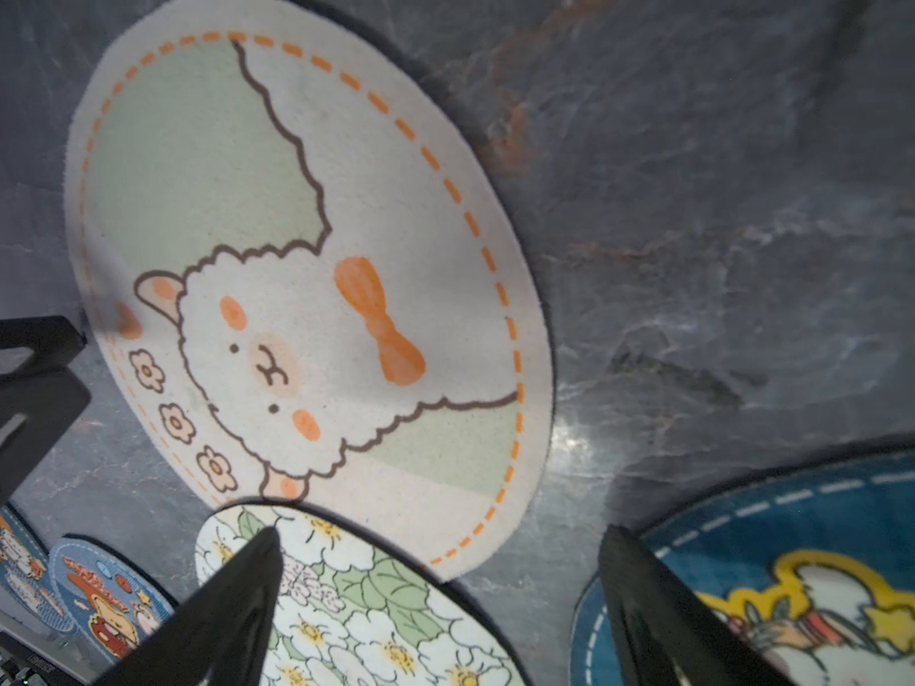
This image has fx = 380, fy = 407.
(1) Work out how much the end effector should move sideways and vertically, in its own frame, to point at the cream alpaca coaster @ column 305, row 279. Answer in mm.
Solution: left by 37, then up by 53
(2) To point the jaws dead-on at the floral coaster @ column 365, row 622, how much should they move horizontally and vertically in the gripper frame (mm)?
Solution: left by 29, then down by 75
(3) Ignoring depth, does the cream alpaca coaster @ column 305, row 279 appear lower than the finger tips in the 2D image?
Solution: no
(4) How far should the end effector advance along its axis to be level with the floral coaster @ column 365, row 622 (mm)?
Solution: 26
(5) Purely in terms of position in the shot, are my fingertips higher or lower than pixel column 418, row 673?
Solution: higher
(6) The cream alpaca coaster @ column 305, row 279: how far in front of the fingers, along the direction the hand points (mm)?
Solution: 40
